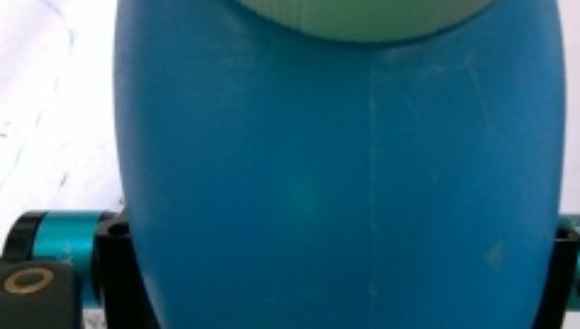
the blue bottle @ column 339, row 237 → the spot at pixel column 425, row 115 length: 1.7 cm
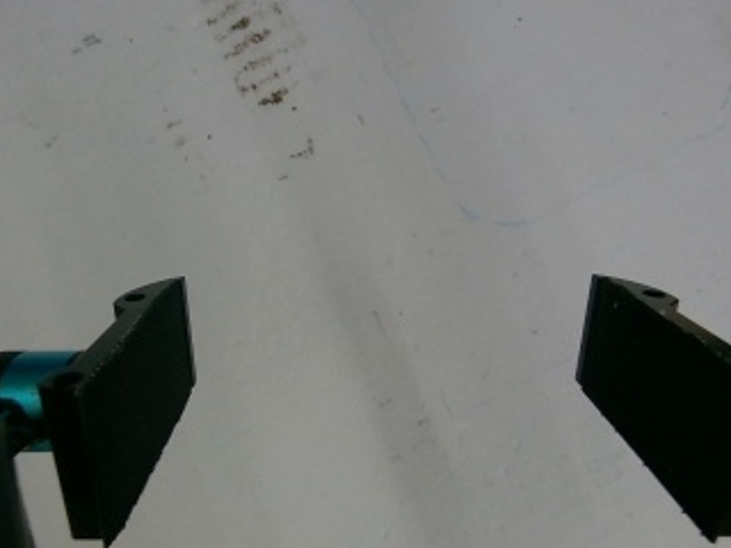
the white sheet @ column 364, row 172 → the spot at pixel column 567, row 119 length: 11.3 cm
